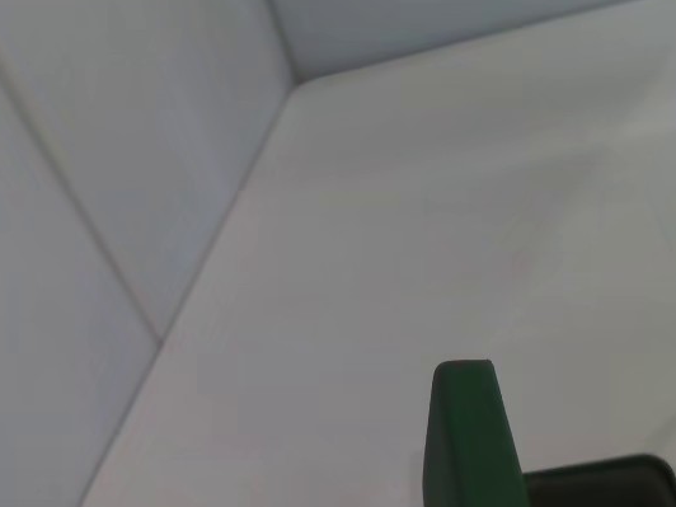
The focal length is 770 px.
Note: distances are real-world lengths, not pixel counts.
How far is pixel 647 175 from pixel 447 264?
0.135 m

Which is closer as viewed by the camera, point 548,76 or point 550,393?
point 550,393

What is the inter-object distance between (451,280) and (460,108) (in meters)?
0.219

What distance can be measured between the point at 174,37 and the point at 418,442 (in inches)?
13.87

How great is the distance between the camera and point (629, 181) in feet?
1.615

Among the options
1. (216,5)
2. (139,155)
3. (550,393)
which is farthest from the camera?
(216,5)

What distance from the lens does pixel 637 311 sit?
0.404 meters

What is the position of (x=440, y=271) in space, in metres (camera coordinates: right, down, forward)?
(0.063, 0.011, 0.478)

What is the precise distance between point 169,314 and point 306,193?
154 millimetres

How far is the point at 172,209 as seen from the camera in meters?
0.532

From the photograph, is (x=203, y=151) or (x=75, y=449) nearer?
(x=75, y=449)

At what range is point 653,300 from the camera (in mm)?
407

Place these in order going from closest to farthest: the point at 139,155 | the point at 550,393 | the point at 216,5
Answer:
1. the point at 550,393
2. the point at 139,155
3. the point at 216,5

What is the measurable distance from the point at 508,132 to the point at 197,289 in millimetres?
257

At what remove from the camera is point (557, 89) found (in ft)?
2.015

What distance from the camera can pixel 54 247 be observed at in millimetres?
413

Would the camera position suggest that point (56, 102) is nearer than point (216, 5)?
Yes

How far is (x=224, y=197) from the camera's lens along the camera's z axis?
1.998ft

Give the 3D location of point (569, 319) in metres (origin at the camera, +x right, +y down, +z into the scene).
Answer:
(0.122, 0.035, 0.414)

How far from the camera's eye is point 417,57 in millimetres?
748

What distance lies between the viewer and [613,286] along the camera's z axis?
423mm

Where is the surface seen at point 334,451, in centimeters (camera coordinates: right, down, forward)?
(-0.2, 10.0, 39.0)

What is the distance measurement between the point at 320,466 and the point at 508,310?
135 mm
